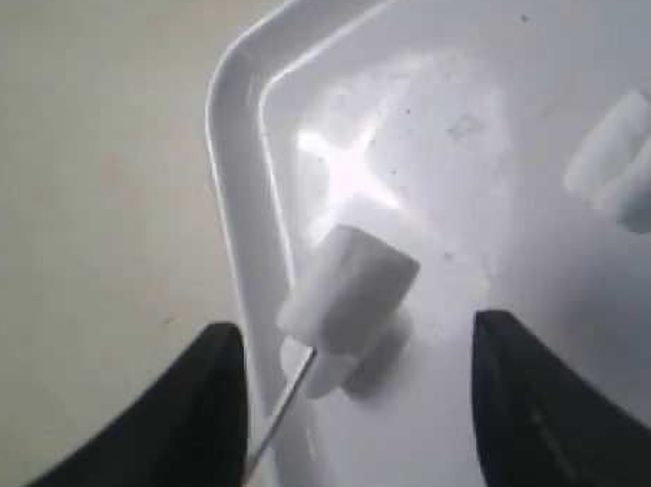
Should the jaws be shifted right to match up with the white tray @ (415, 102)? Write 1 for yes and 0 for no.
1
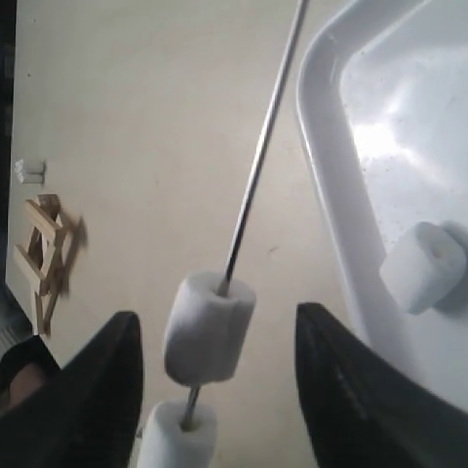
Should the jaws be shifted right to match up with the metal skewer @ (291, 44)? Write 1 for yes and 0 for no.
1
